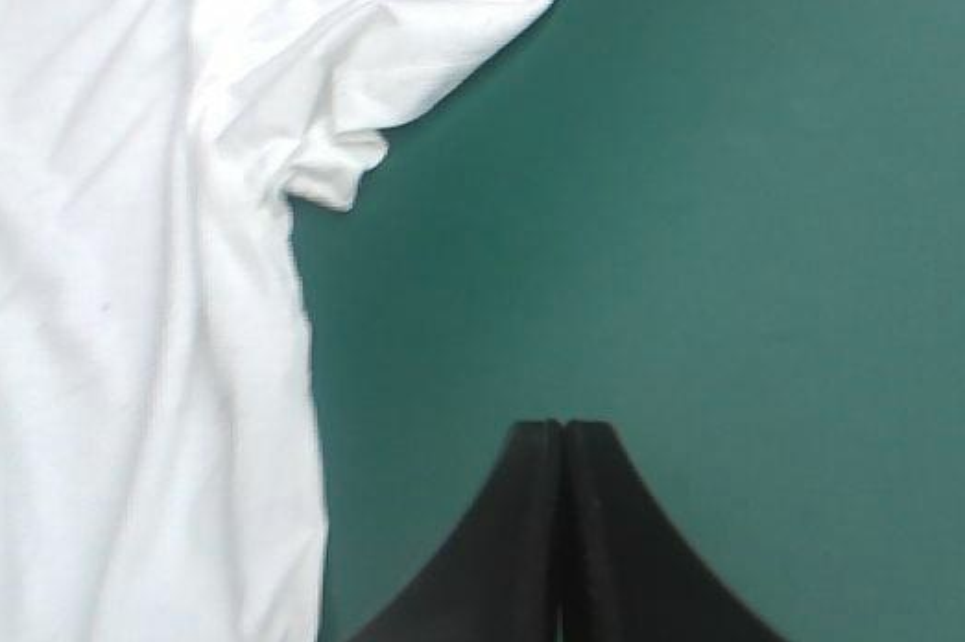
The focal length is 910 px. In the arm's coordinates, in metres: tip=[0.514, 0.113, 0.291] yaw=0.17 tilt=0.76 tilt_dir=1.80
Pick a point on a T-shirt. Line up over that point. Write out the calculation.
T-shirt: at (131, 270)
Going straight down, the gripper lands at: (582, 572)
Error right in the image ~ -0.177 m
Error up in the image ~ 0.111 m
Image right, in the arm's axes = (cos(yaw), sin(yaw)) = (cos(0.17), sin(0.17)) = (0.986, 0.169)
Image up, in the arm's axes = (-sin(yaw), cos(yaw)) = (-0.169, 0.986)
Move = error right * image right + error up * image up = -0.177 * (0.986, 0.169) + 0.111 * (-0.169, 0.986) = (-0.193, 0.080) m
Target = tip + move = (0.514, 0.113) + (-0.193, 0.080) = (0.321, 0.193) m
Distance to move = sqrt((-0.193)**2 + 0.080**2) = 0.209 m
Lined up before moving (within 0.02 m)? 0.209 >= 0.02, so no
